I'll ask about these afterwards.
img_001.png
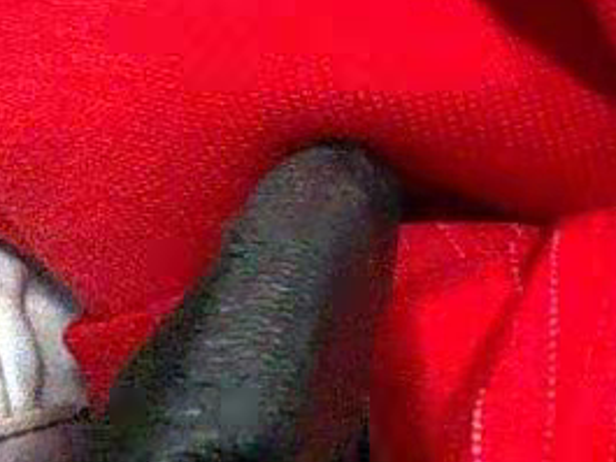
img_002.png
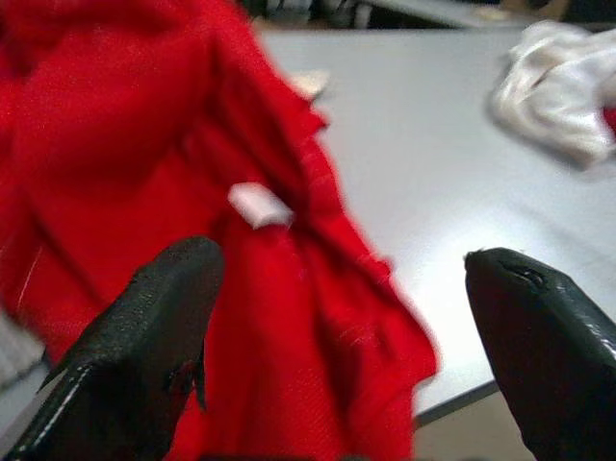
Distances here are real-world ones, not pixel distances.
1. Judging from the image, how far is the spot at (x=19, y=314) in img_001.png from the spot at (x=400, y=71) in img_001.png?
66 mm
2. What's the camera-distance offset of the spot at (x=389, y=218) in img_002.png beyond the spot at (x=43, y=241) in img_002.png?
118 mm
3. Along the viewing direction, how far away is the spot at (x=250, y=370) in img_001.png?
67 mm
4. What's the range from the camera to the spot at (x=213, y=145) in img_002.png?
200 mm
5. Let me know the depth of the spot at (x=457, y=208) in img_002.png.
299 mm
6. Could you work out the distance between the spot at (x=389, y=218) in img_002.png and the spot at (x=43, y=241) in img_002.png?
205 mm
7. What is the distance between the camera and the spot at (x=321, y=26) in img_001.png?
102 mm
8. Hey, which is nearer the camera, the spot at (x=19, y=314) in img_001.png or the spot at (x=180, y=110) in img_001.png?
the spot at (x=180, y=110) in img_001.png
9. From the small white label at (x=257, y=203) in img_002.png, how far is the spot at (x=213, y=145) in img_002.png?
41 mm
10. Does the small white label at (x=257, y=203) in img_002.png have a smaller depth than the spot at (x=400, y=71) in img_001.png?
no
